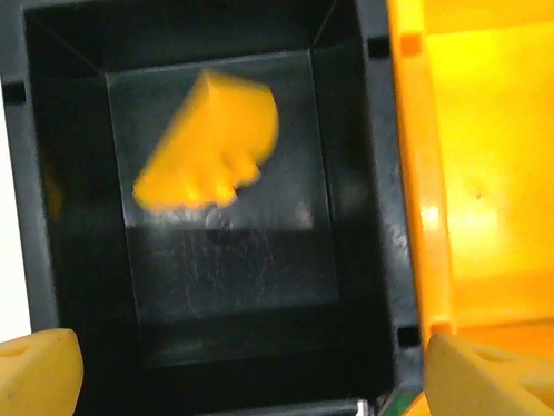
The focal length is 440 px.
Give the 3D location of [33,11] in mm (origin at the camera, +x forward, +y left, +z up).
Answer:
(128, 75, 61)

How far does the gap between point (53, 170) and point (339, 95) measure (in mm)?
106

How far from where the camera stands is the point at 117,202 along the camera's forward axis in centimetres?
19.7

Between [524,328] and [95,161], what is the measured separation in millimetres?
210

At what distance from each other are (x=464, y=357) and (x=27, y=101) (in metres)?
0.133

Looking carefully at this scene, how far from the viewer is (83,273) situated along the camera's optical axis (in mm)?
154

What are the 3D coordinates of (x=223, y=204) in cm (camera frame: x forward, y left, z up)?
(20.9, 2.6, 0.2)

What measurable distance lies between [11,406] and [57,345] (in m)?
0.016

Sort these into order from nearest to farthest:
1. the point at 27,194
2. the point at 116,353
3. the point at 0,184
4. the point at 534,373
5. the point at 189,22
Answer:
the point at 534,373, the point at 27,194, the point at 189,22, the point at 116,353, the point at 0,184

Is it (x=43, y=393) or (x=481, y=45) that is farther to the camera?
(x=481, y=45)

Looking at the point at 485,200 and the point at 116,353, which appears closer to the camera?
the point at 116,353

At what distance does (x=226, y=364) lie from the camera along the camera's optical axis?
0.208 meters

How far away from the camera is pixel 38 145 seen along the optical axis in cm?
12.9

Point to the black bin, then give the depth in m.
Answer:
(16, 146), 0.128 m

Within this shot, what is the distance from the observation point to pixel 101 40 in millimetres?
161

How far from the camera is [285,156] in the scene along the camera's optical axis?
21.0cm

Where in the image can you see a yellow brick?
(206, 141)

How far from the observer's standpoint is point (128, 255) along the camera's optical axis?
20.6cm

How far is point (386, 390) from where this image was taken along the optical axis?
0.496 ft
